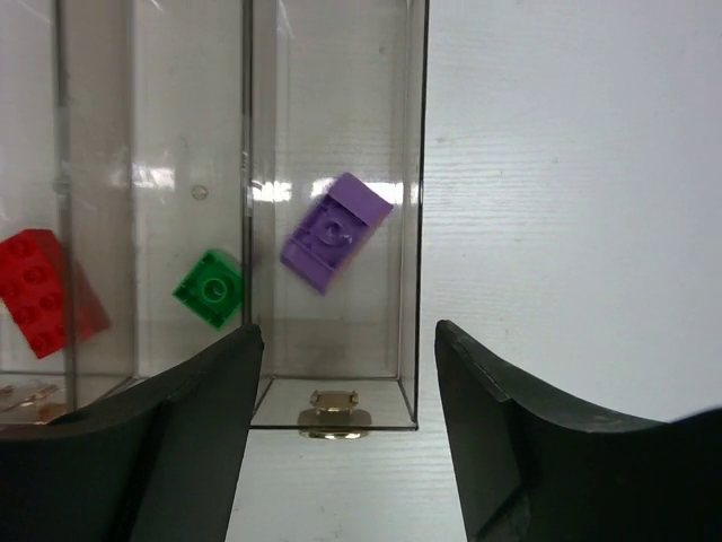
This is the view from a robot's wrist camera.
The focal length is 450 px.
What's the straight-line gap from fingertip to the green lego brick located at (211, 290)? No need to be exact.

118 mm

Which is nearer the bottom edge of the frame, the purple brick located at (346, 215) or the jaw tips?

the jaw tips

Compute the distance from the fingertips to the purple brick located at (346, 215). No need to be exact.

101 mm

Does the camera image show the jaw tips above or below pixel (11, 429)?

above

